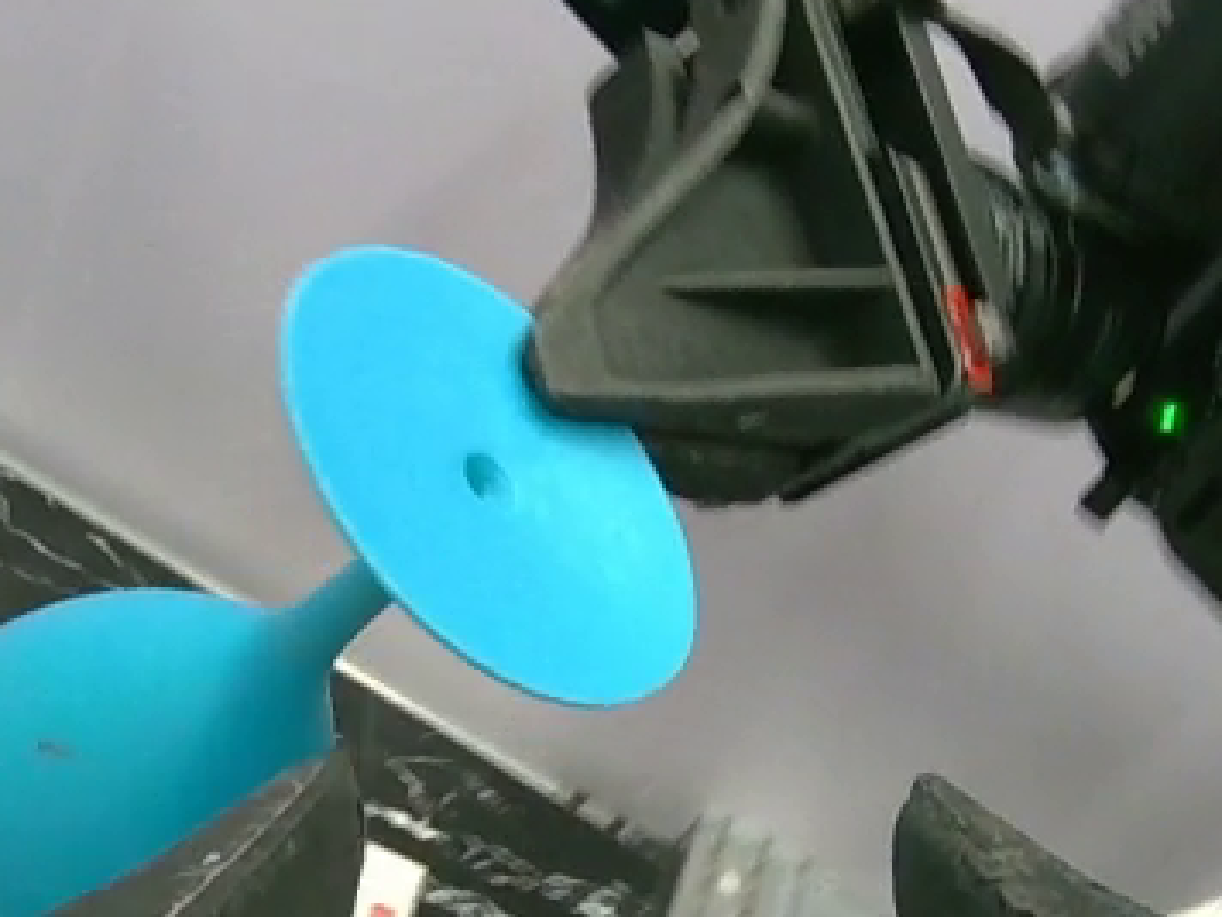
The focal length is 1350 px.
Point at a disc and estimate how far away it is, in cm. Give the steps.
Position in the image: (516, 527)
Endpoints: (304, 279), (663, 685)
Size in pixels = sqrt((663 - 304)^2 + (685 - 279)^2) = 542 px
Real size: about 7.3 cm
Distance from the camera = focal length * real size / size in pixels = 1350 * 7.3 / 542 = 18.2 cm
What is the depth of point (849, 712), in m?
0.79
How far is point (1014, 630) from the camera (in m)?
0.73
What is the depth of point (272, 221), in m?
0.71
